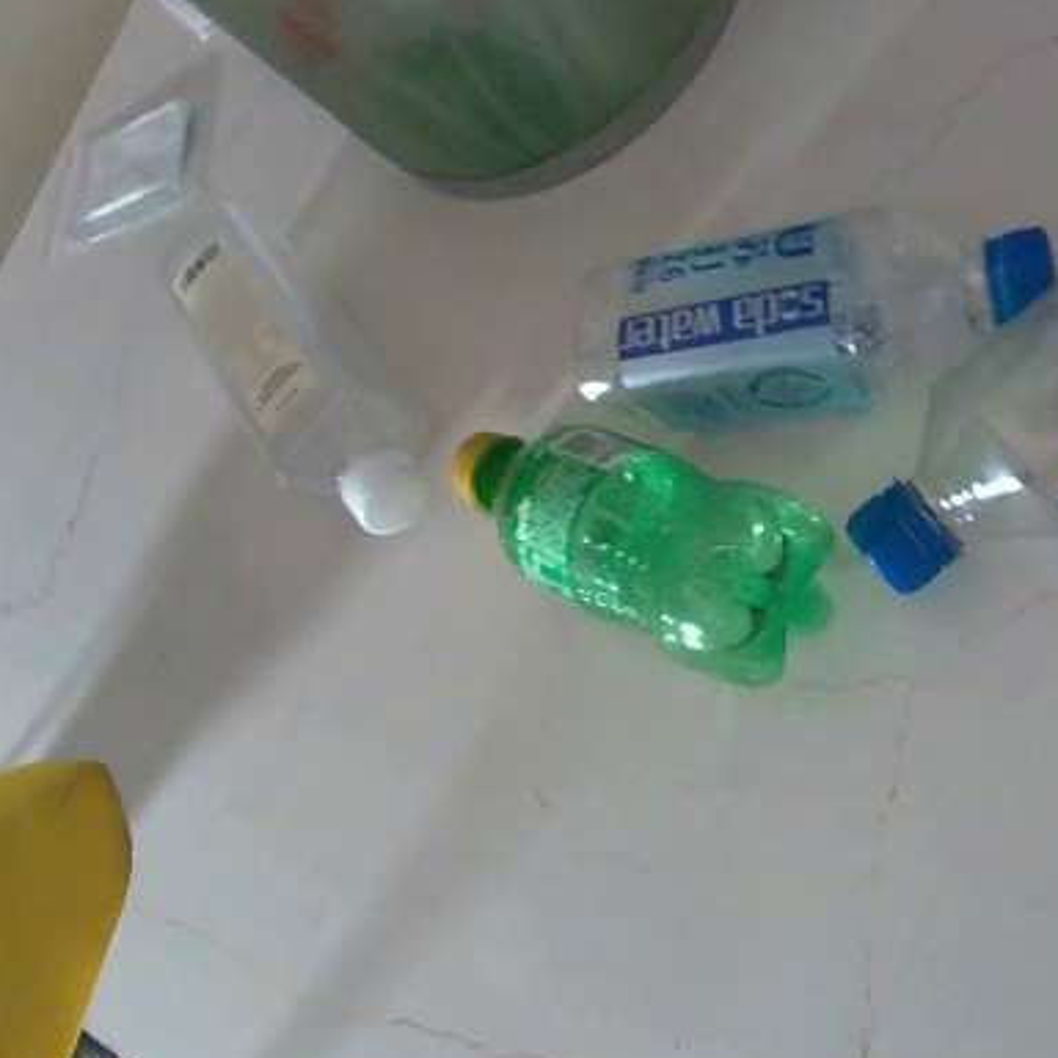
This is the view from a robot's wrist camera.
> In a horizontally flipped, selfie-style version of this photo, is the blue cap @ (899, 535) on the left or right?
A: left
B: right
A: left
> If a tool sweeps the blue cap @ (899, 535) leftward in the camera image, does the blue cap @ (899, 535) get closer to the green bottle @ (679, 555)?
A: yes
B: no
A: yes
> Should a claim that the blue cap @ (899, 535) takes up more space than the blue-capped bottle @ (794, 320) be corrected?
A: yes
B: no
A: yes
